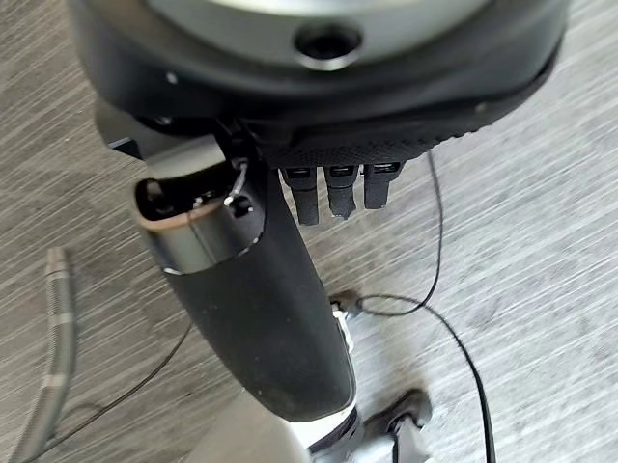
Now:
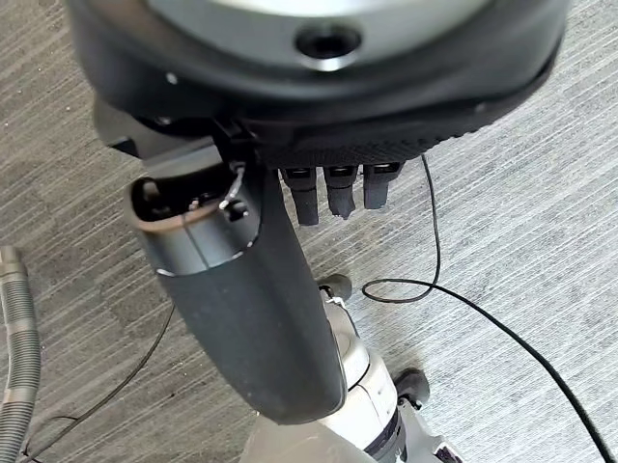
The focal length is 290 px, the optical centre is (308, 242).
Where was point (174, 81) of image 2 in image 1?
on the gripper
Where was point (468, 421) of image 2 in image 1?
[470, 446]
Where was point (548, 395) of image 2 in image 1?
[553, 427]
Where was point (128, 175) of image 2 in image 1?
hidden
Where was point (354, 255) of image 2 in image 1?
[367, 273]
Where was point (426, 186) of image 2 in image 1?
[439, 211]
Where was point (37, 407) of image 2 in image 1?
[68, 394]
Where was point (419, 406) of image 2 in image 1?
[421, 426]
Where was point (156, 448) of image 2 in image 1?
[169, 443]
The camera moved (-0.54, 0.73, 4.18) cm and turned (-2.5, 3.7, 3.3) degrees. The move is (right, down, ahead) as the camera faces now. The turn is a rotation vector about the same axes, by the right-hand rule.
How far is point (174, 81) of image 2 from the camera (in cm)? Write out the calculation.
In image 1: it moves with the camera, so can't triangulate
Estimated depth ≈ 4.9 cm
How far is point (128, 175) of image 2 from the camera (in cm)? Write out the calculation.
In image 1: hidden, so can't triangulate
Estimated depth ≈ 54.0 cm
